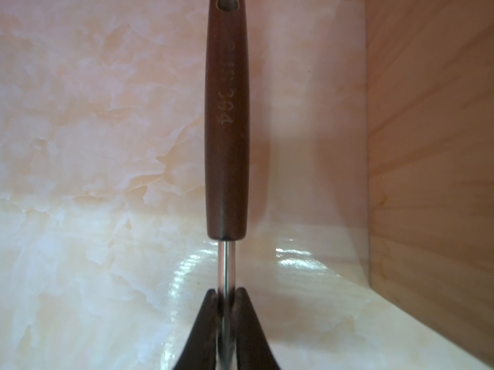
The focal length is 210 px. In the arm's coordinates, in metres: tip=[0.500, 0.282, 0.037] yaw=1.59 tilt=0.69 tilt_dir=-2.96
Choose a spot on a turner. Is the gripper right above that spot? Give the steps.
Turner: at (226, 130)
Spot straight below the gripper: (225, 301)
Offset right in the image ≈ 0.003 m
Offset up in the image ≈ 0.067 m
Image right, in the arm's axes = (cos(yaw), sin(yaw)) = (cos(1.59), sin(1.59)) = (-0.019, 1.000)
Image up, in the arm's axes = (-sin(yaw), cos(yaw)) = (-1.000, -0.019)
Move = offset right × image right + offset up × image up = 0.003 × (-0.019, 1.000) + 0.067 × (-1.000, -0.019) = (-0.067, 0.002) m
New position = tip + move = (0.500, 0.282) + (-0.067, 0.002) = (0.433, 0.284) m
Length of the move = √((-0.067)² + 0.002²) = 0.067 m
Lined up (within 0.02 m)? 0.067 ≥ 0.02, so no
